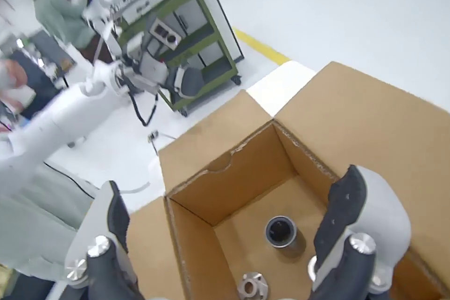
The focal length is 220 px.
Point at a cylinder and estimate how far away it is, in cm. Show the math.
Pixel: (282, 232)
Edges: (269, 220), (302, 253)
Size in the image = √((302 − 269)² + (253 − 220)²) = 47 px
Physical size ≈ 7.9 cm
Distance = focal length × physical size / size in the image = 220 × 7.9 / 47 = 37.0 cm
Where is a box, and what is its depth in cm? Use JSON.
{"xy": [244, 167], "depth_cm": 41.2}
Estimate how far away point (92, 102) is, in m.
0.45
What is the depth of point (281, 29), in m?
2.09
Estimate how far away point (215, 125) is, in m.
0.43
